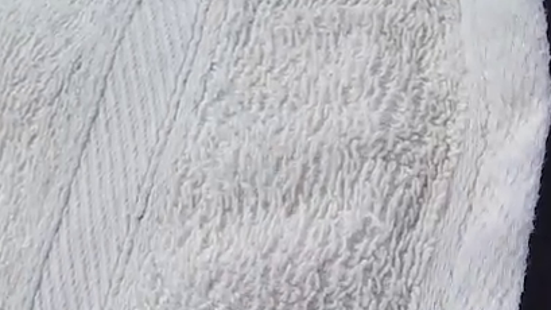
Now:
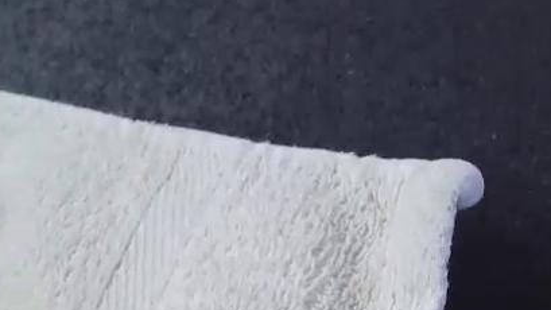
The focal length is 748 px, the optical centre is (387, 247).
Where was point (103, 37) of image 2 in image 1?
out of view
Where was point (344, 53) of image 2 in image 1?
out of view
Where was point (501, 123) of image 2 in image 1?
out of view
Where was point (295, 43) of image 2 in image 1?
out of view
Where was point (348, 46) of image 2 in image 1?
out of view
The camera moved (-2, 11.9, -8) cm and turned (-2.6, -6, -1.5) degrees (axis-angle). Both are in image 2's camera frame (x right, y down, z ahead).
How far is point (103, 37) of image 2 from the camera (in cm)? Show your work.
In image 1: out of view, so can't triangulate
Depth by eye ≈ 21.7 cm
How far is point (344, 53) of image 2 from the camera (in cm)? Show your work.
In image 1: out of view, so can't triangulate
Depth by eye ≈ 19.8 cm
